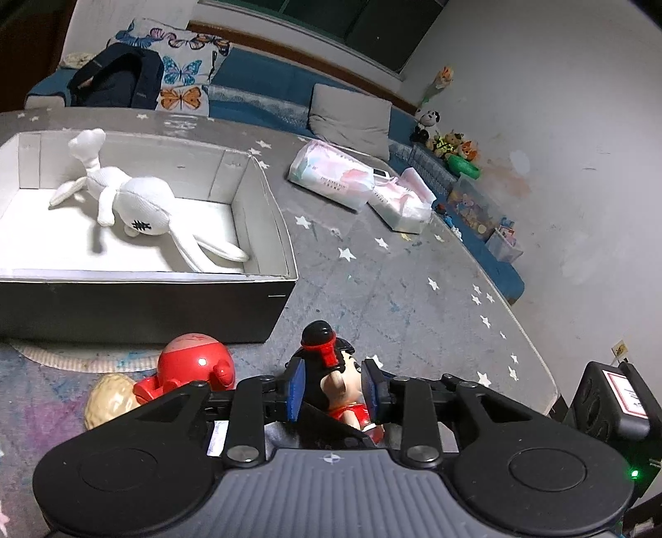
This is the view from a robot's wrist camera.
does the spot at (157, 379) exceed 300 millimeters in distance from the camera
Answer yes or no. no
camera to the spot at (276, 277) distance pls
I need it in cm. about 18.6 centimeters
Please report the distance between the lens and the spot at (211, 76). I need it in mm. about 1247 millimeters
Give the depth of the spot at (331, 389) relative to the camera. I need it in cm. about 16.9 centimeters
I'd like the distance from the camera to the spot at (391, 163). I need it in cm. about 197.6 centimeters
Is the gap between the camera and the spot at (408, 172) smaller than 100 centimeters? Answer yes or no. yes
